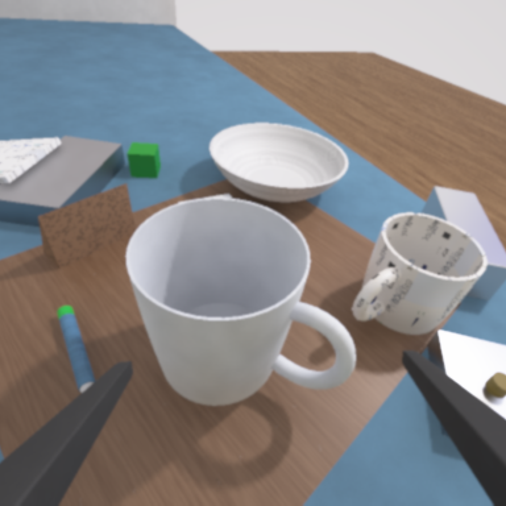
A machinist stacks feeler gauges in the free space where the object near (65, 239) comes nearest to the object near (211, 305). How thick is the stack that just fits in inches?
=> 4.0
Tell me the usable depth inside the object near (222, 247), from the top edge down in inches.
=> 3.6
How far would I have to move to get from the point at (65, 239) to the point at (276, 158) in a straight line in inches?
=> 10.7
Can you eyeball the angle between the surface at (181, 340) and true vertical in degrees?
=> 3
